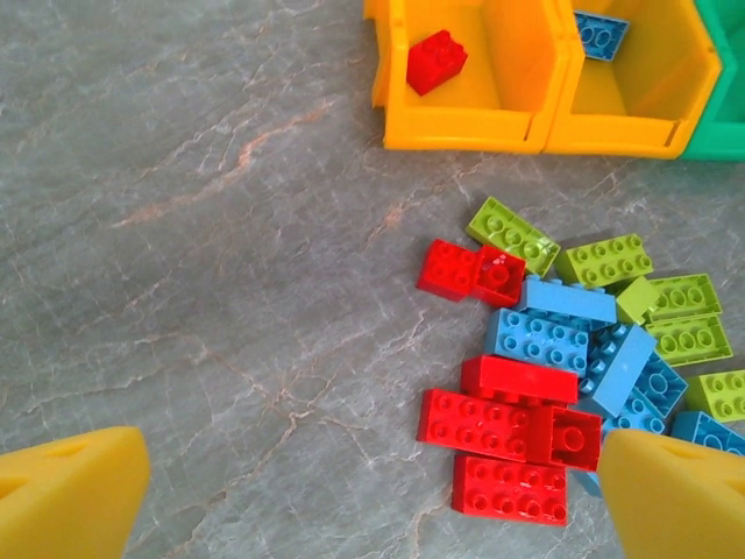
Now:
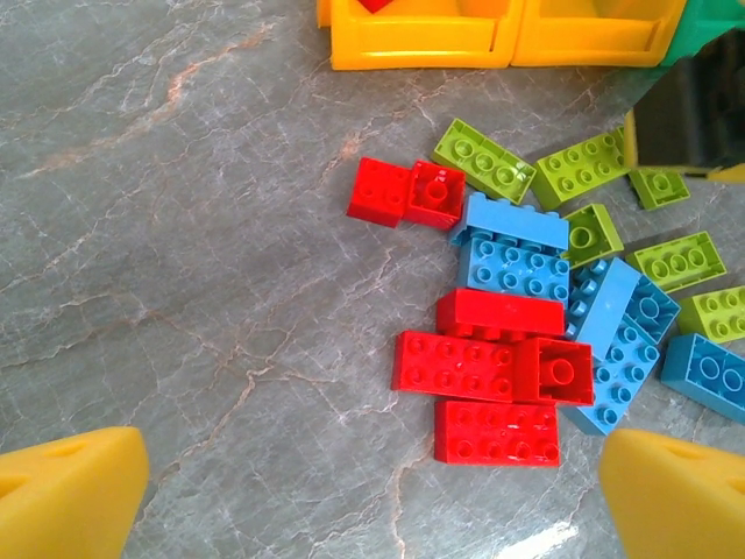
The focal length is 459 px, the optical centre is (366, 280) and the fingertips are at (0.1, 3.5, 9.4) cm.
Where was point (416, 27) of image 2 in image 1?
[460, 117]
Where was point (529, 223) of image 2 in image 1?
[557, 296]
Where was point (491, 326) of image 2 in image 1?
[512, 391]
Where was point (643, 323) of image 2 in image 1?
[651, 397]
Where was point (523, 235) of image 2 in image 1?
[551, 308]
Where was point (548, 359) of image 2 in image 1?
[561, 426]
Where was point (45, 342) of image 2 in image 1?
[121, 374]
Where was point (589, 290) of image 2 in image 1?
[598, 370]
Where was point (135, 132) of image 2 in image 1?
[209, 192]
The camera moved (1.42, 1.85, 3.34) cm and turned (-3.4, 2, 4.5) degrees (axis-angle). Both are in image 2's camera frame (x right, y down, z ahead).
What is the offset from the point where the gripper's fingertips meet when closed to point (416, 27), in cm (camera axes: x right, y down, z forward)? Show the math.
Same point in image 1: (460, 117)
Lens distortion: small
With the camera's turn undone = (460, 117) rotated by (3.4, -2, -4.5) degrees = (431, 80)
Disparity in y = 80 - 27 = 53 px
Pixels from centre = 80 - 280 = -200 px
Depth = (focal length * move down - pixels from centre * move ahead) / disparity = (459 * 1.85 - (-200) * 3.34) / 53 = (849.15 - (-668)) / 53 = 1517.15 / 53 = 28.6 cm
Right of the camera ~ 3.1 cm
Down from the camera ~ -15.9 cm
Offset = (right, down, depth) - fingertips = (3.1, -15.9, 28.6) - (0.1, 3.5, 9.4) = (3.0, -19.4, 19.2) cm
If I closed now, would that point be between the fingertips? no
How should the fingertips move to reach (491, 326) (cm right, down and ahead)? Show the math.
Same point in image 1: (512, 391)
Lens distortion: small
With the camera's turn undone = (512, 391) rotated by (3.4, -2, -4.5) degrees = (500, 351)
Disparity in y = 351 - 326 = 25 px
Pixels from centre = 351 - 280 = 71 px
Depth = (focal length * move down - pixels from centre * move ahead) / disparity = (459 * 1.85 - 71 * 3.34) / 25 = (849.15 - 237.14) / 25 = 612.01 / 25 = 24.5 cm
Right of the camera = (x - centre x) * depth / focal length = (491 - 366) * 24.5 / 459 = 6.7 cm
Down from the camera = (y - centre y) * depth / focal length = (326 - 280) * 24.5 / 459 = 2.5 cm
Offset = (right, down, depth) - fingertips = (6.7, 2.5, 24.5) - (0.1, 3.5, 9.4) = (6.6, -1.0, 15.1) cm
If I closed now, would that point be between the fingertips? no
